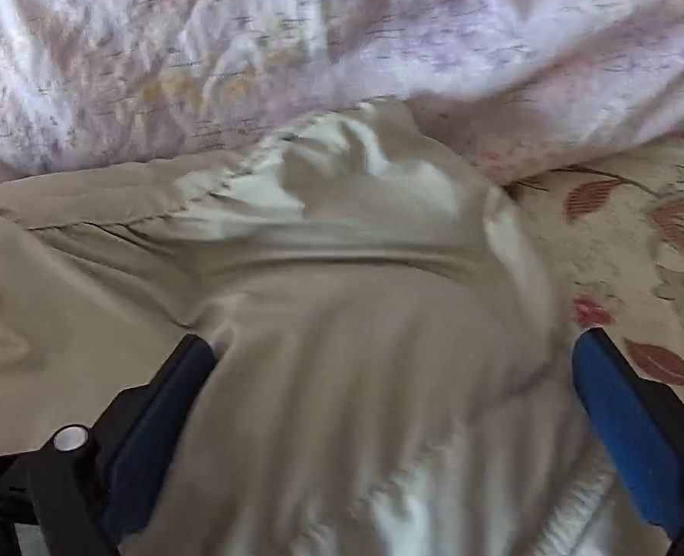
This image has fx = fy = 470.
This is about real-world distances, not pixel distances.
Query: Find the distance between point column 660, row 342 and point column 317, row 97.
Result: 174 millimeters
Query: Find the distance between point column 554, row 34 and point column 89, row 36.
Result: 202 millimeters
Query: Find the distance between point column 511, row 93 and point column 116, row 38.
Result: 173 millimeters
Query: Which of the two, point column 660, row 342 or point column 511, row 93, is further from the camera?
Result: Point column 511, row 93.
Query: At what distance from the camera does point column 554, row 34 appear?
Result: Maybe 164 millimeters.
